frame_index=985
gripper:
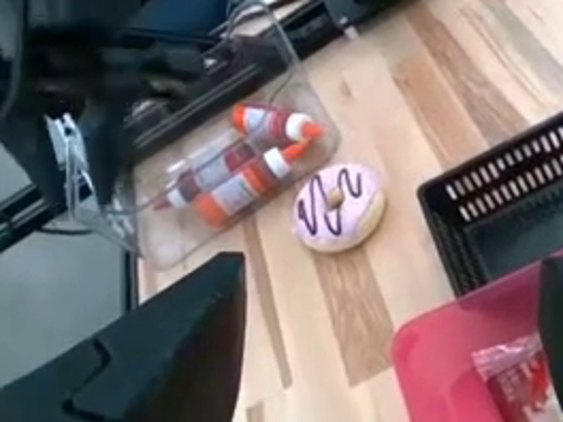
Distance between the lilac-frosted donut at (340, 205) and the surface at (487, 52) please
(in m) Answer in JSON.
{"answer_m": 0.210}
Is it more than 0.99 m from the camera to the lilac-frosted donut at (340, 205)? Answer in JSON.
{"answer": false}
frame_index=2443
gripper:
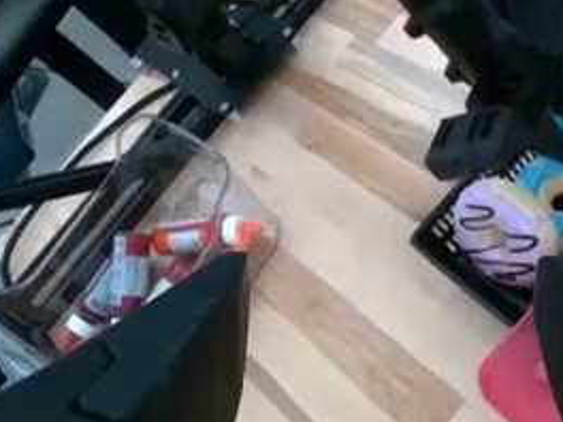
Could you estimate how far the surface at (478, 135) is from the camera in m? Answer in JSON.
{"answer_m": 0.376}
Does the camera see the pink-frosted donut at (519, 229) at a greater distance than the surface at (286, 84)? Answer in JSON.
{"answer": false}
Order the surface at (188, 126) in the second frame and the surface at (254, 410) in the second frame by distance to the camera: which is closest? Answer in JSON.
{"answer": "surface at (254, 410) in the second frame"}
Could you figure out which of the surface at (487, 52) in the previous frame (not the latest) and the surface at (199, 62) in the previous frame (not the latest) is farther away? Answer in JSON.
{"answer": "surface at (487, 52) in the previous frame (not the latest)"}
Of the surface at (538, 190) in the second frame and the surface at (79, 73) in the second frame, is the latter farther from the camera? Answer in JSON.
{"answer": true}
